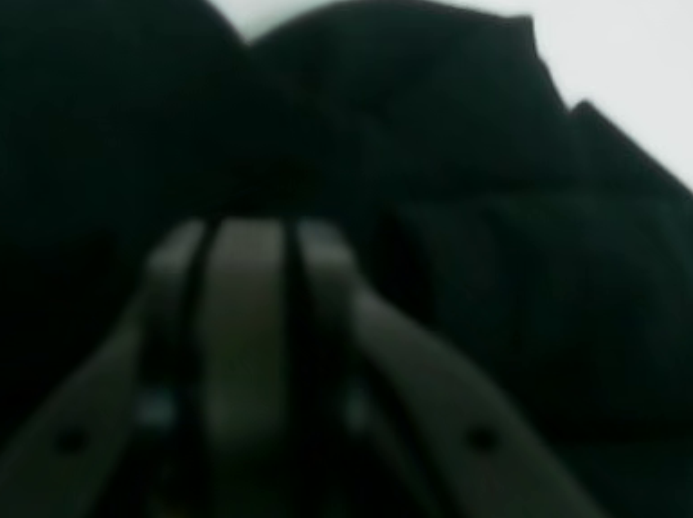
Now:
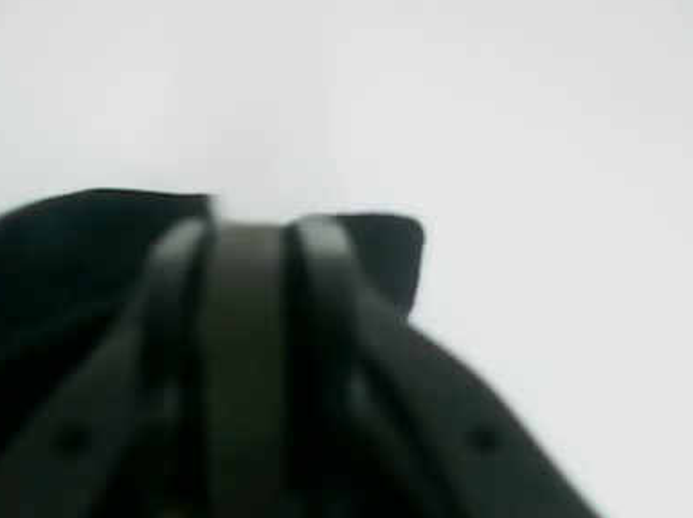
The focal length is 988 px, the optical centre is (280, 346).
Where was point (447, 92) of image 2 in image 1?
out of view
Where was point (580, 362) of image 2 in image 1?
out of view
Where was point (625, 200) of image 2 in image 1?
out of view
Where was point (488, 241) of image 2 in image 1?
out of view
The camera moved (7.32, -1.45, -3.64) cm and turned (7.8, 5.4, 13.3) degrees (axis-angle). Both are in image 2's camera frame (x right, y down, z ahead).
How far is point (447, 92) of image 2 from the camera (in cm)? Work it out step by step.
In image 1: out of view, so can't triangulate
Estimated depth ≈ 38.8 cm
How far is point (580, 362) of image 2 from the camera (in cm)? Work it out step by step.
In image 1: out of view, so can't triangulate
Estimated depth ≈ 33.8 cm
